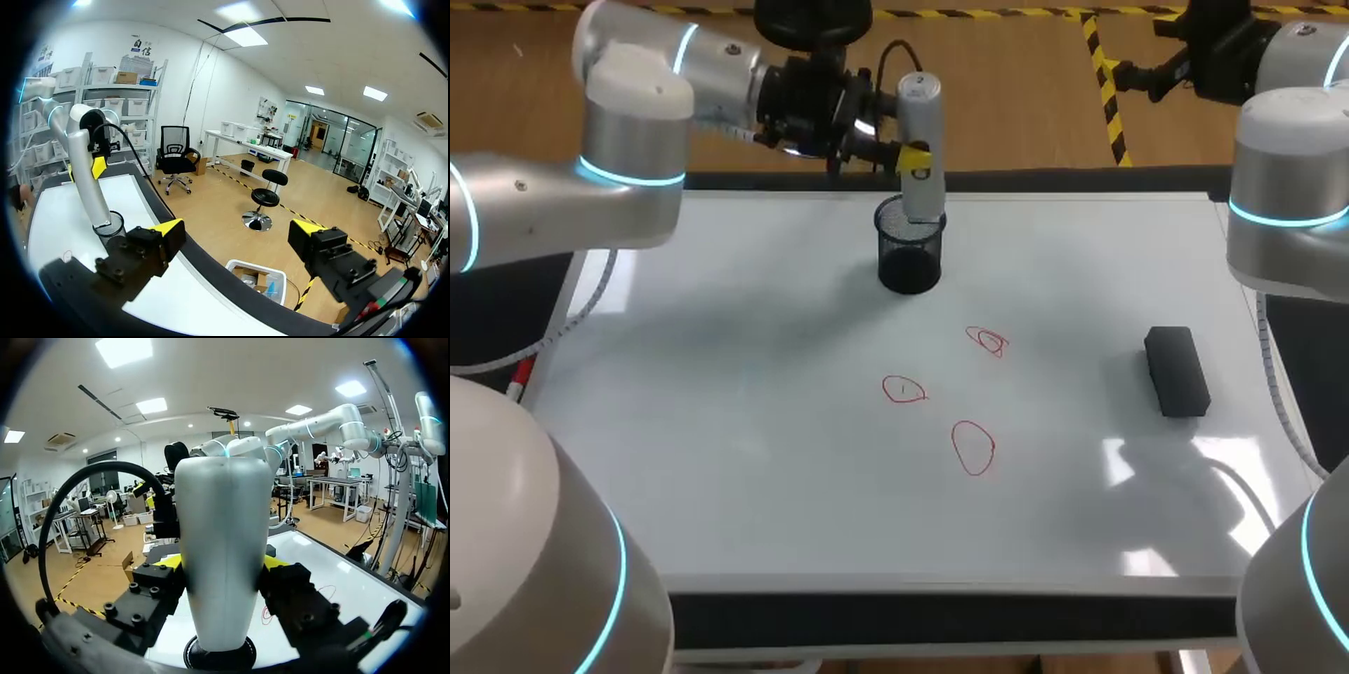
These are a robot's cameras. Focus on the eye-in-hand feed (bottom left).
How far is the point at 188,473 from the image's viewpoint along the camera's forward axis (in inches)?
2.71

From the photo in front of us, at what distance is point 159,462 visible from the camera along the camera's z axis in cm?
457.2

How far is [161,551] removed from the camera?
1.834 ft

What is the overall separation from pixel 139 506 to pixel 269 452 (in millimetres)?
3878

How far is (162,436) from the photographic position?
4427mm

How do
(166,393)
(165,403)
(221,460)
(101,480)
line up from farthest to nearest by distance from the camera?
(101,480) → (165,403) → (166,393) → (221,460)

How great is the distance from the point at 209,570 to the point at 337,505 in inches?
170.13

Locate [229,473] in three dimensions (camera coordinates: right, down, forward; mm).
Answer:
(2, -13, 65)

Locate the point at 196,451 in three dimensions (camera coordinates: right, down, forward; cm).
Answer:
(-7.8, -14.2, 39.9)

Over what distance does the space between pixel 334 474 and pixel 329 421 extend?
19.370 feet

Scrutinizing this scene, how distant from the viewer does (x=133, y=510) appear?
3522 millimetres

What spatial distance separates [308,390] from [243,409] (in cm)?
181.5

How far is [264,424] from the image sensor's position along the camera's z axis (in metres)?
4.482

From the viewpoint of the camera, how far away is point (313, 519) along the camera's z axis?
257.3 centimetres

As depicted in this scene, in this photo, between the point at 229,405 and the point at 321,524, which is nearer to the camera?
the point at 321,524

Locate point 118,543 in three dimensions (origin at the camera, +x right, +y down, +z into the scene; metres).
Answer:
(-2.035, 0.799, 2.252)

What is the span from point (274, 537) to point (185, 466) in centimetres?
59.9

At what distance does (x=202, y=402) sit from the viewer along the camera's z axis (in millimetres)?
2757

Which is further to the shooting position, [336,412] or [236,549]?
[336,412]

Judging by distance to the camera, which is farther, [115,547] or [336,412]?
[115,547]

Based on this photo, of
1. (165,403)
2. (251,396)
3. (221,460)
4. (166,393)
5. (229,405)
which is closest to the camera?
(221,460)

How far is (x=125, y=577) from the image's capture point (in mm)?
1326

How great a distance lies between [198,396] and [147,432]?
7.302 ft
